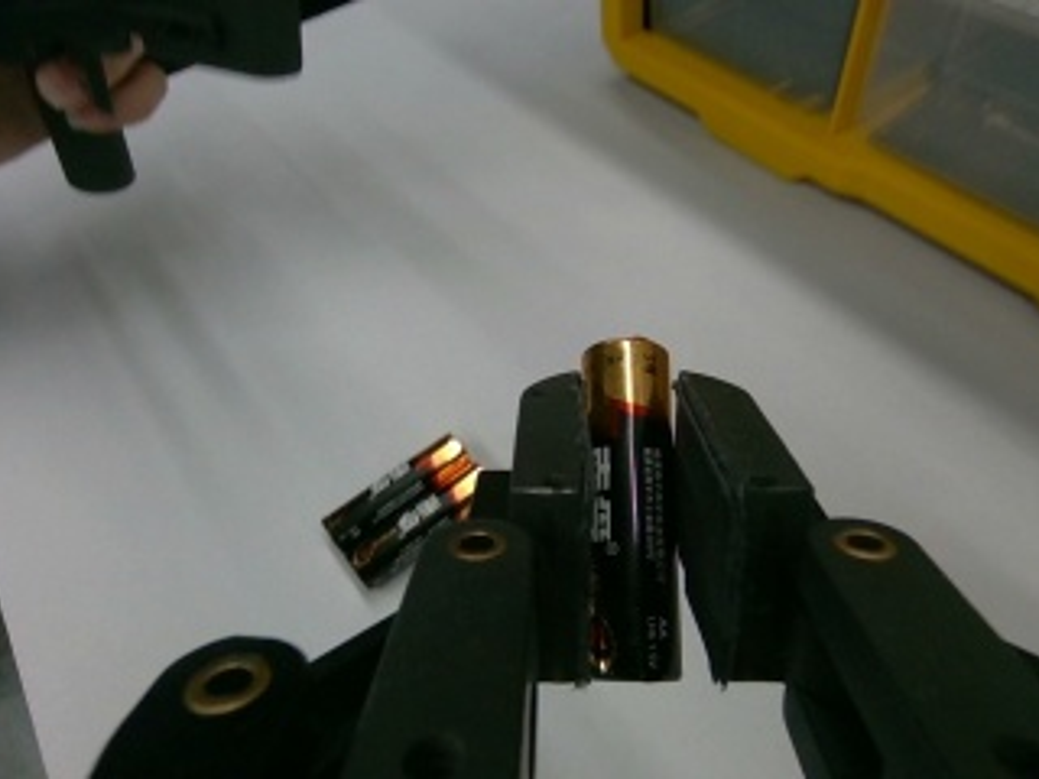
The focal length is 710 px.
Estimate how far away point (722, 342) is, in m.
0.26
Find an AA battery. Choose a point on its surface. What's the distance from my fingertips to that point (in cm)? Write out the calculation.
Where the fingertips would meet: at (626, 430), depth ~ 11.2 cm
AA battery: at (625, 374), depth ~ 10.6 cm
Forward = object depth - fingertip depth = 10.6 - 11.2 = -0.6 cm
Right of the fingertips ~ -0.1 cm
Down from the fingertips ~ -0.9 cm
Distance = sqrt(forward**2 + right**2 + down**2) = sqrt((-0.6)**2 + (-0.1)**2 + (-0.9)**2) = 1.1 cm
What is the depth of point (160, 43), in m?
0.18
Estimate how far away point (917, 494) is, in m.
0.22
